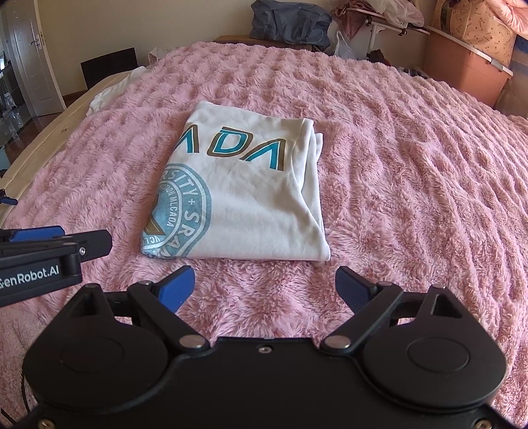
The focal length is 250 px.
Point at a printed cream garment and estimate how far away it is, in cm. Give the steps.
Position in the image: (239, 189)
Edges: (160, 179), (318, 182)
Size in the image = sqrt((318 - 160)^2 + (182 - 179)^2) = 158 px
Real size ≈ 22.8 cm
Distance = focal length * real size / size in the image = 250 * 22.8 / 158 = 36.1 cm
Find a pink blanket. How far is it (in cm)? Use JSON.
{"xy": [424, 172], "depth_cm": 39.5}
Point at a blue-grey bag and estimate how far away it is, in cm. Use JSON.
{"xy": [292, 22], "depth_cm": 123.0}
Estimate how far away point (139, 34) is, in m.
1.487
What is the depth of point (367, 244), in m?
0.307
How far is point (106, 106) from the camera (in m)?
0.559
